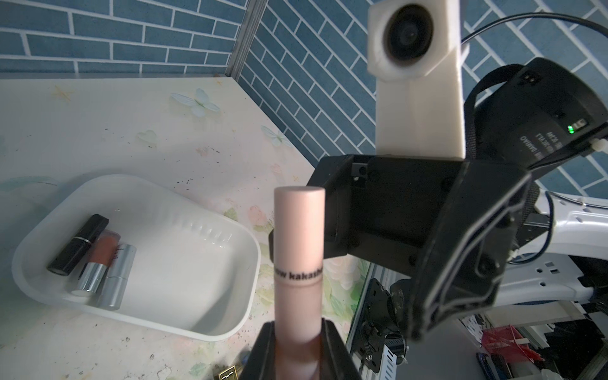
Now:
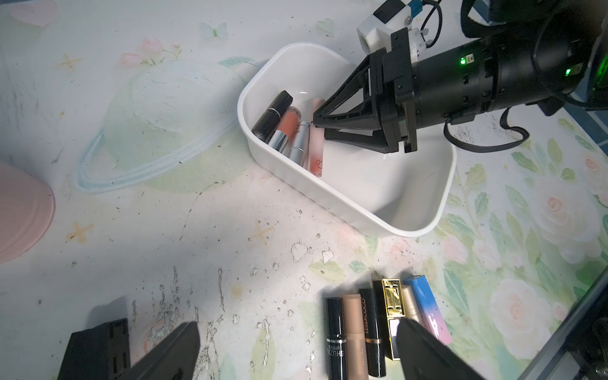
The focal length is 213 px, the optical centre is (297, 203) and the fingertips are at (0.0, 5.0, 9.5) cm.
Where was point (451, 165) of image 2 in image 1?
[257, 257]
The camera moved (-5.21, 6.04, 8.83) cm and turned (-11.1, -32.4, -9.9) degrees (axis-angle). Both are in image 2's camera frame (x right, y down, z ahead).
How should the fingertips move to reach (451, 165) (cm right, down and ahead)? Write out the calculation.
Match in image 1: (257, 257)
Lens distortion: small
With the camera's turn undone = (257, 257) rotated by (11.1, 32.4, 9.9) degrees = (376, 218)
Parallax in x = 376 − 451 = -75 px
Pixels from centre = 376 − 297 = 79 px
Depth = (focal length × move right − pixels from centre × move ahead) ÷ parallax = (213 × (-5.21) − 79 × 8.83) ÷ (-75) = (-1109.73 − 697.57) ÷ (-75) = -1807.3 ÷ (-75) = 24.1 cm
Right of the camera ≈ 17.4 cm
Down from the camera ≈ -4.0 cm
Offset = (right, down, depth) − fingertips = (17.4, -4.0, 24.1) − (0.0, 5.0, 9.5) = (17.4, -9.0, 14.6) cm
If I closed now, would that point be between the fingertips? no
